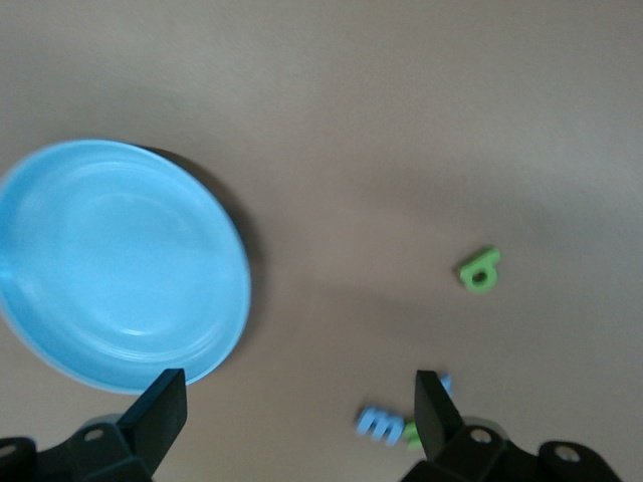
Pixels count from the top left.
Query: After a pan to centre the green letter that goes twice as far as needed, on which side of centre does the green letter end up, left or right?
Result: Left.
Query: Relative to the green letter, is a leftward gripper move in the camera view a move toward or away from it?
Result: Away from.
